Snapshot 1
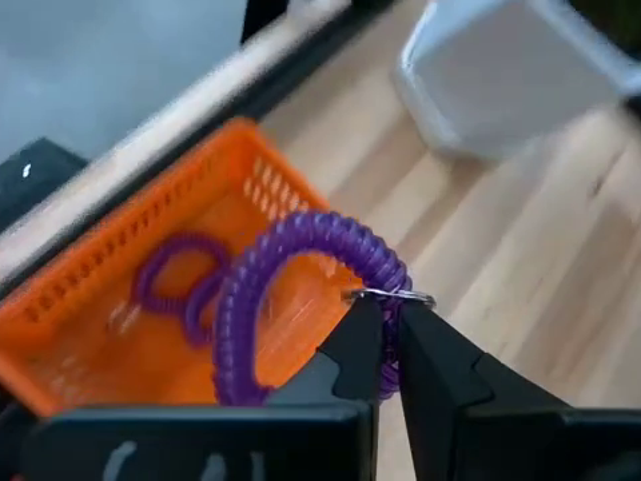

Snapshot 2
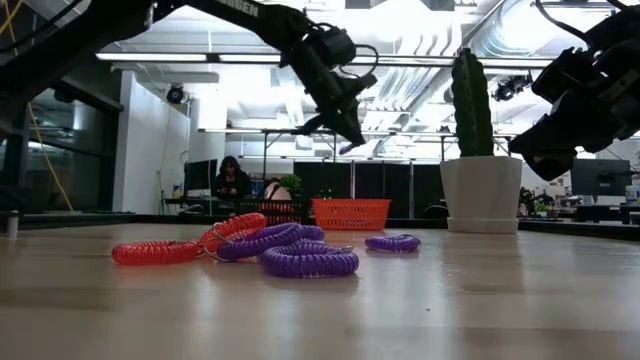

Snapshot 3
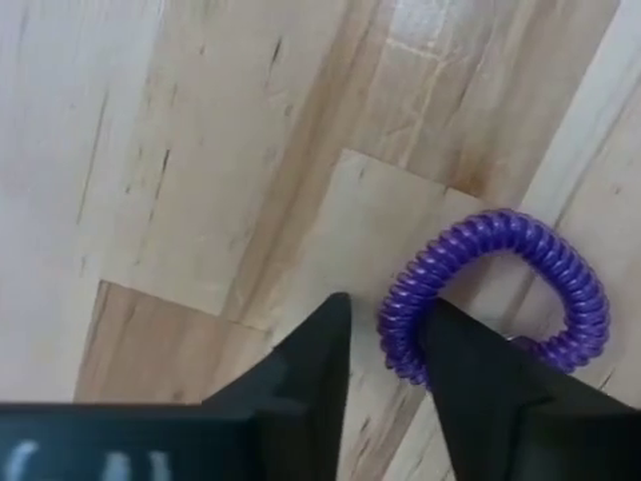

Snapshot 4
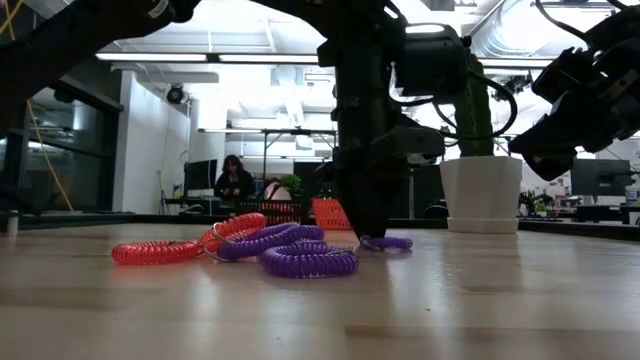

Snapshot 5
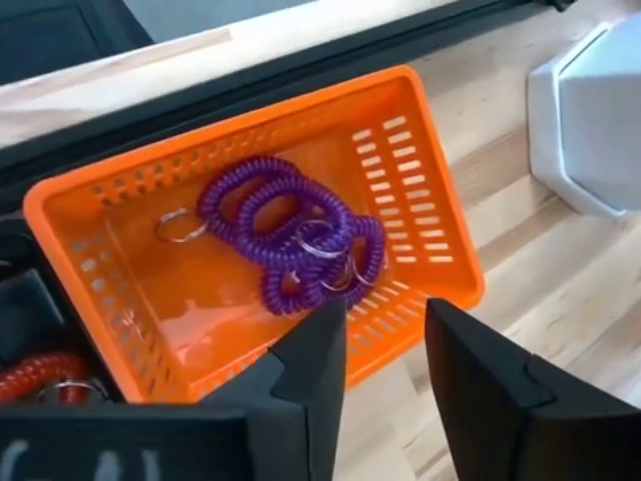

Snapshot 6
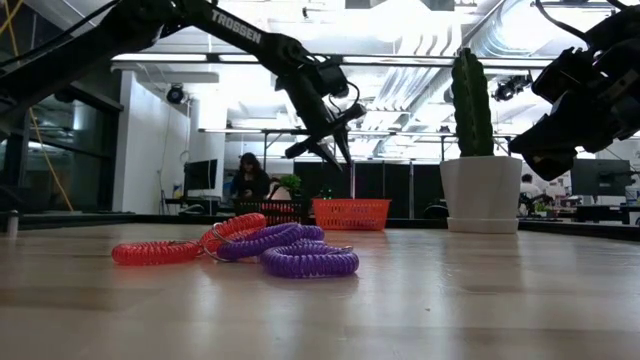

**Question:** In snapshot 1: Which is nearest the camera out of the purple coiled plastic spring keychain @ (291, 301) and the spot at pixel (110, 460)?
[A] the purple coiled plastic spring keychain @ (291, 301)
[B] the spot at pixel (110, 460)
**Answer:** B

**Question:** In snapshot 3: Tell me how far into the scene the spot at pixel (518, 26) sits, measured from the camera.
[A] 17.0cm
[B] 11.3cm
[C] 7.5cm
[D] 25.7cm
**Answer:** C

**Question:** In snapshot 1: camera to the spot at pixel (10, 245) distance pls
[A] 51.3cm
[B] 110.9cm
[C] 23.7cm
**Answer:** C

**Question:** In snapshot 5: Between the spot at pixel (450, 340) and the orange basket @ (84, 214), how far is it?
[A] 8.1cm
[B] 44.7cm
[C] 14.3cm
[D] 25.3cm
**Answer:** C

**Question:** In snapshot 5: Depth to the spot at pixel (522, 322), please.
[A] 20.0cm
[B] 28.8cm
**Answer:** B

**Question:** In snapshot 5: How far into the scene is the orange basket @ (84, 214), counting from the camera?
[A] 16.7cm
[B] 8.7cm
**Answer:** A

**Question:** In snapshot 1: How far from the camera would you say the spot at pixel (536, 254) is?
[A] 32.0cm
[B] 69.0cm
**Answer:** A

